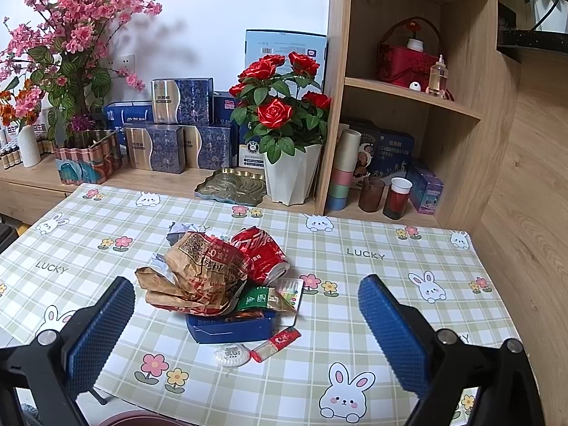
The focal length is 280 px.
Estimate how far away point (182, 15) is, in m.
0.881
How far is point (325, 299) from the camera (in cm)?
47.3
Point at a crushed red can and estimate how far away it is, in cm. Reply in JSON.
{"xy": [260, 254], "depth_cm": 48.4}
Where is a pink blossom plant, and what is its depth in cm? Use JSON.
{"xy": [75, 24], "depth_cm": 71.1}
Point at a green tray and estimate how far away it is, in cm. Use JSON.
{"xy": [229, 184], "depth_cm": 90.9}
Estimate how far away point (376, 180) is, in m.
0.783
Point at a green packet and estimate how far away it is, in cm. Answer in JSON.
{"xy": [259, 299], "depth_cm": 40.9}
